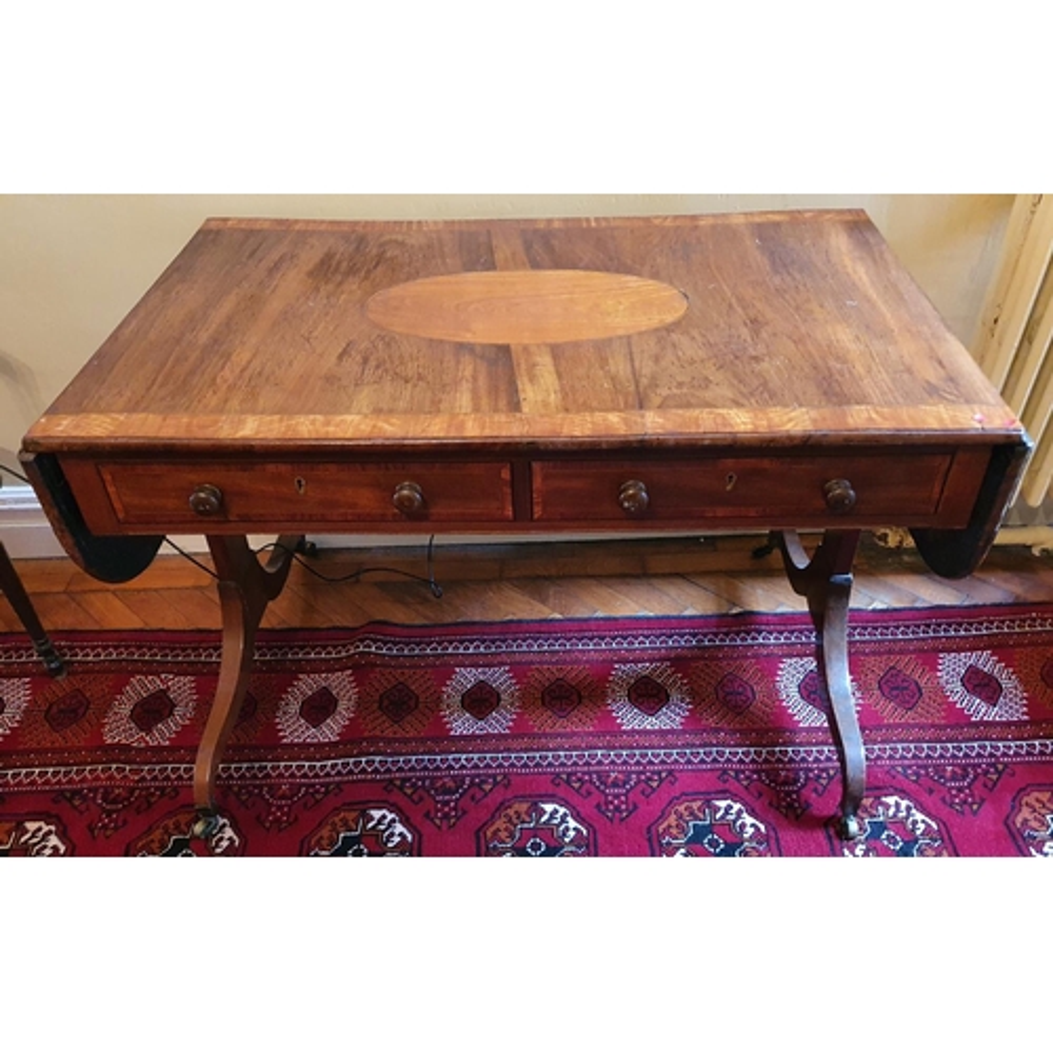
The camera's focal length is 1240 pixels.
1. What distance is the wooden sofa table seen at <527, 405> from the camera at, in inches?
48.7
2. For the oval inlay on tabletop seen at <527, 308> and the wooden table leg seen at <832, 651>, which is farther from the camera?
wooden table leg
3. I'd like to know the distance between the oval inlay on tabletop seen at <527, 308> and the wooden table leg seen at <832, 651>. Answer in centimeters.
61.3
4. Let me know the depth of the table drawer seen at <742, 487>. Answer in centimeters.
125.8
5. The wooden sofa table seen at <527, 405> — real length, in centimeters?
100.3
